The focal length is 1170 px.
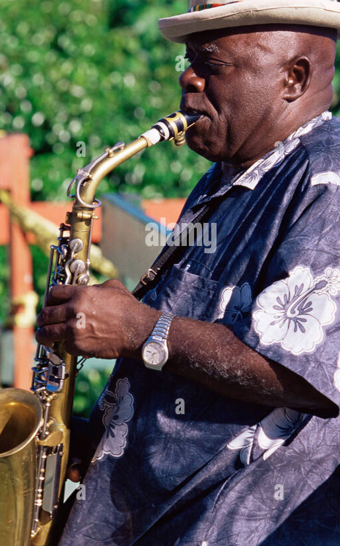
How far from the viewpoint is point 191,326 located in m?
1.79

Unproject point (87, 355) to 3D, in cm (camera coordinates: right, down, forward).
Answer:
(-13, 13, 186)

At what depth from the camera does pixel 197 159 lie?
6.70 m

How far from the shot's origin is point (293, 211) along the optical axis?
182 centimetres

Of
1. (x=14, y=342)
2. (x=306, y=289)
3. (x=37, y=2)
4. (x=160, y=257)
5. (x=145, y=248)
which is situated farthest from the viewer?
(x=37, y=2)

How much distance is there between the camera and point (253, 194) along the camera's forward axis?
6.35ft

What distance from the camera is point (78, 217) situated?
89.6 inches

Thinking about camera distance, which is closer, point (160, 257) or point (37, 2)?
point (160, 257)

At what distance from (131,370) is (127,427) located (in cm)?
10

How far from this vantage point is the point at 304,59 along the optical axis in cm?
195

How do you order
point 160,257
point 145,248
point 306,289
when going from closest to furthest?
1. point 306,289
2. point 160,257
3. point 145,248

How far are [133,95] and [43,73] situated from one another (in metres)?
0.56

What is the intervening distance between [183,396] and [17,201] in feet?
8.22

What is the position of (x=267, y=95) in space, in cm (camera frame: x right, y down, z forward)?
(16, -29, 194)

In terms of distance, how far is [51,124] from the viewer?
6.77 metres

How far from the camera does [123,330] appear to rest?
71.6 inches

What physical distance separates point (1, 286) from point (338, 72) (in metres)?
2.53

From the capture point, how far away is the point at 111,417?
2.02 meters

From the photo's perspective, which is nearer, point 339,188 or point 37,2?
point 339,188

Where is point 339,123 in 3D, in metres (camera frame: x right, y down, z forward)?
(0.28, -0.25, 1.97)

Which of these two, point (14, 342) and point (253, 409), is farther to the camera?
point (14, 342)

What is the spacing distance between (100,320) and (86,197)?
0.50 m

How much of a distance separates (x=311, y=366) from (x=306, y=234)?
0.20 m
